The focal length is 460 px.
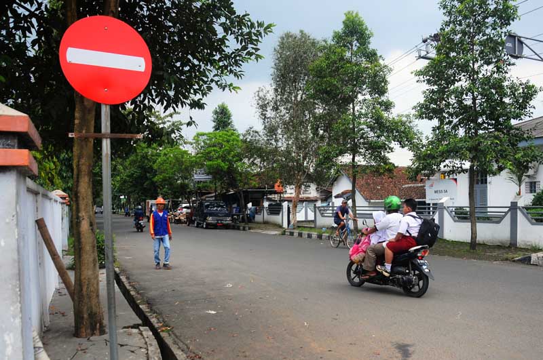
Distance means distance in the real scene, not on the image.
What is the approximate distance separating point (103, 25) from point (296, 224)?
28.4 metres

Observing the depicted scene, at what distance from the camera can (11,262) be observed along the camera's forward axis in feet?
9.07

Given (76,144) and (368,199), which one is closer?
(76,144)

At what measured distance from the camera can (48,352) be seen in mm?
4551

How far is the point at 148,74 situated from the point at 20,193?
1.27m

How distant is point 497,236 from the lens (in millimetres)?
16031

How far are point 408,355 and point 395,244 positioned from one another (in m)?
3.23

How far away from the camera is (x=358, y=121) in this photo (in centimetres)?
2005

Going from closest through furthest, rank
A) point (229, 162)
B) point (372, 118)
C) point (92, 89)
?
point (92, 89), point (372, 118), point (229, 162)

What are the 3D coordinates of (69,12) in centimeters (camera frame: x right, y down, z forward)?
(-226, -188, 513)

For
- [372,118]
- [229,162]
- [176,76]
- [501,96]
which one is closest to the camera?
[176,76]

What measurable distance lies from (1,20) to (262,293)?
231 inches

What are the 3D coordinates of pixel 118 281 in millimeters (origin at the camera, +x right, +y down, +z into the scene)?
(-3397, 2245, 10172)

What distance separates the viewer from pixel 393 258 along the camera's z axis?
7867 mm

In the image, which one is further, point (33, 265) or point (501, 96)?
point (501, 96)

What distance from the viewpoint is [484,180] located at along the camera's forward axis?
26.0 metres

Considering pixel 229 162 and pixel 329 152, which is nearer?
pixel 329 152

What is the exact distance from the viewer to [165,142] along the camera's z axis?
8.27m

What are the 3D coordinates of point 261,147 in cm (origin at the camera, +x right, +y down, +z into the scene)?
(-60, -198, 2781)

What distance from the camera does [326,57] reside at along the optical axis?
20969mm

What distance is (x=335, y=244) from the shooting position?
17.8 m

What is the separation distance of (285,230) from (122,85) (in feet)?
78.8

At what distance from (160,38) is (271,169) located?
20861 mm
